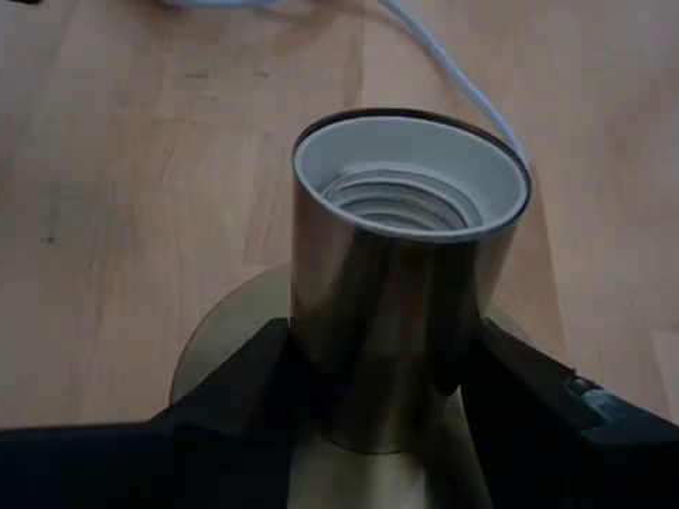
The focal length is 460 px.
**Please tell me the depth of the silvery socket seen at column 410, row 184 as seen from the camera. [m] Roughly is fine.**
0.09

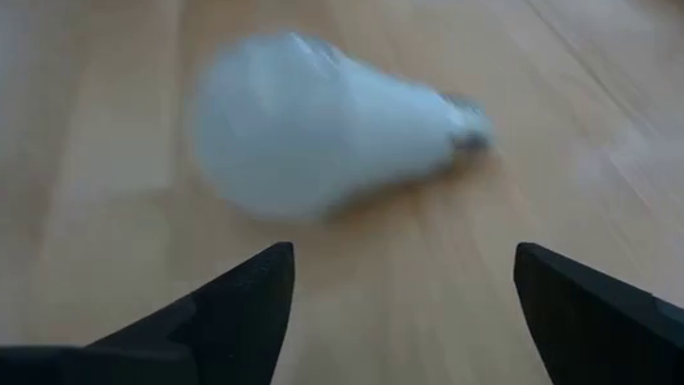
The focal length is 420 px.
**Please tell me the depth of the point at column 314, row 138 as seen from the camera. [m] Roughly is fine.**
0.13

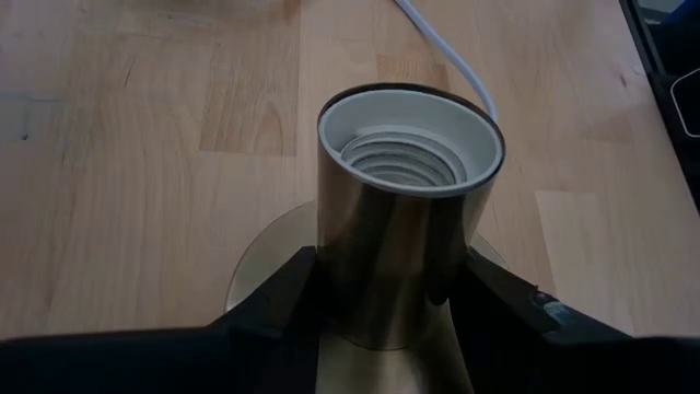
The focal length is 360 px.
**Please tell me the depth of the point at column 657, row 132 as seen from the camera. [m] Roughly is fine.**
0.23

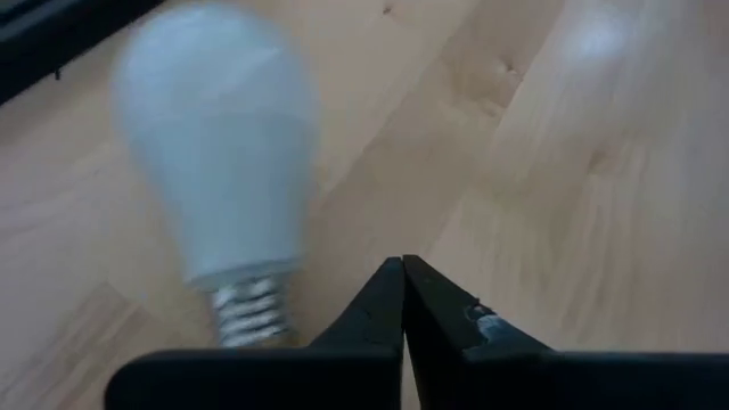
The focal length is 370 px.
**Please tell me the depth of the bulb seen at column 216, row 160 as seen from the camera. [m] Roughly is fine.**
0.10

